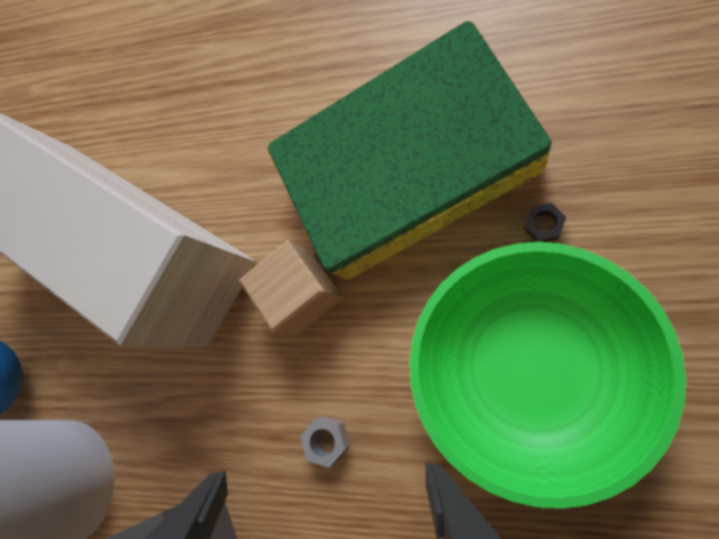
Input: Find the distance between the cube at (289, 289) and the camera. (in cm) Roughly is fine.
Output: approximately 19 centimeters
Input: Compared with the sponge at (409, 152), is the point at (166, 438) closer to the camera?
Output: no
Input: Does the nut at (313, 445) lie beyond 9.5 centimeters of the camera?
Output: yes
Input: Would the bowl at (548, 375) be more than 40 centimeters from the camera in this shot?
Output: no
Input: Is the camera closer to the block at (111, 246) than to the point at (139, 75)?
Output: yes
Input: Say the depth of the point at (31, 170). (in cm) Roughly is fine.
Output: approximately 19 centimeters
